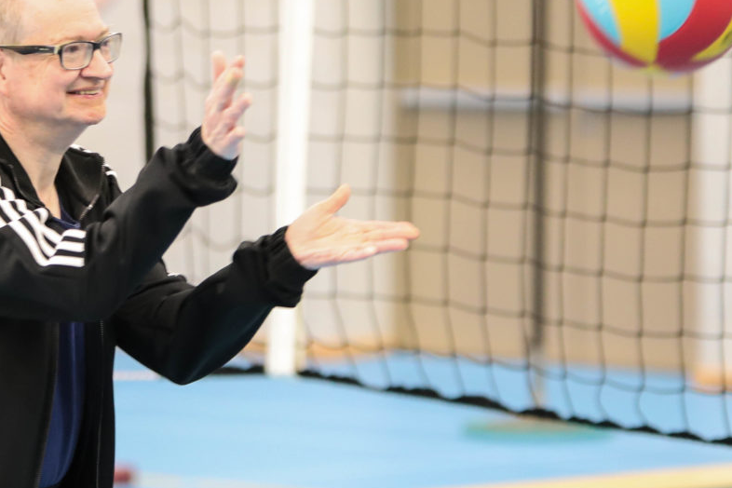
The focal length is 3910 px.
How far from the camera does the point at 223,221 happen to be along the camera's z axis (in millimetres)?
18863

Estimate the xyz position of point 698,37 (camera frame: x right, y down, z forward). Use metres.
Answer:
(0.66, -0.41, 7.79)

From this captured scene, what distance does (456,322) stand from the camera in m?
20.0

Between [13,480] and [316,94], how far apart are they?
14.6m

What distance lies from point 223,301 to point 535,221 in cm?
1294

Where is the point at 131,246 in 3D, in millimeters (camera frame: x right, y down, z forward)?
(-266, 3, 4450)

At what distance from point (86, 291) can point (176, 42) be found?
14210mm

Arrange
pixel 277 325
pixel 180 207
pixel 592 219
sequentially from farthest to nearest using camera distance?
pixel 592 219, pixel 277 325, pixel 180 207

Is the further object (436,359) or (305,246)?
(436,359)

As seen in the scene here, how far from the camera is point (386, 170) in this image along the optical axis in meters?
19.4

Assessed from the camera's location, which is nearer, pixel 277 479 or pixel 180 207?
pixel 180 207

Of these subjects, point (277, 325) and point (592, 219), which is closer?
point (277, 325)

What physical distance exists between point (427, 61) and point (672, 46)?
11.7m

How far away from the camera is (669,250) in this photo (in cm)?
1849

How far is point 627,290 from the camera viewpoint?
61.8ft

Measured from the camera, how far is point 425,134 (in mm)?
19514

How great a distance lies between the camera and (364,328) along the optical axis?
1938cm

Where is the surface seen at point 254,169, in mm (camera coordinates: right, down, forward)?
(-536, -357, 18868)

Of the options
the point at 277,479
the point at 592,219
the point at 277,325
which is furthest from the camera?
the point at 592,219

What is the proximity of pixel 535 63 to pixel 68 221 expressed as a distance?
1232 centimetres

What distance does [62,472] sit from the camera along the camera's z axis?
496 cm

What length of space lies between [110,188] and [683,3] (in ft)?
8.39

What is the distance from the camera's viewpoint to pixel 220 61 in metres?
4.64
